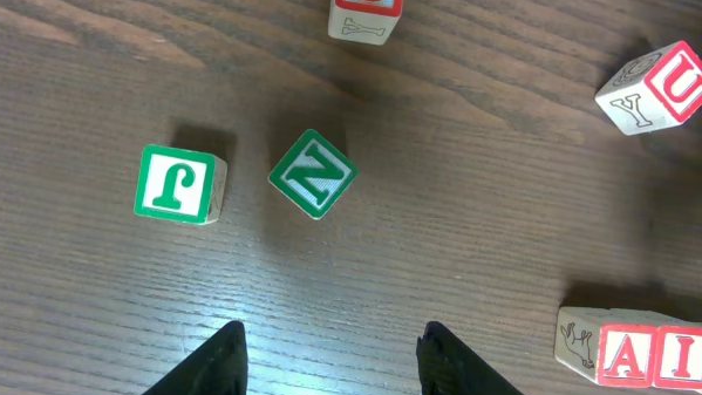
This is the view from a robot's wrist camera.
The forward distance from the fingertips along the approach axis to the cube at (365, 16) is 118 mm.
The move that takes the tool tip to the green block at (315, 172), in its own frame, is 5 mm left, 14 mm up and 83 mm forward.
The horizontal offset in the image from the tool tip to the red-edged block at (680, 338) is 170 mm right.
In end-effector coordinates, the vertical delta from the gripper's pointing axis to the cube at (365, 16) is 75 mm up.
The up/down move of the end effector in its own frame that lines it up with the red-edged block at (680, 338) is 64 mm down.
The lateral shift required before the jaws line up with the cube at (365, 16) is 16 mm right.
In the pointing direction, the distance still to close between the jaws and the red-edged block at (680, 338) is 66 mm.
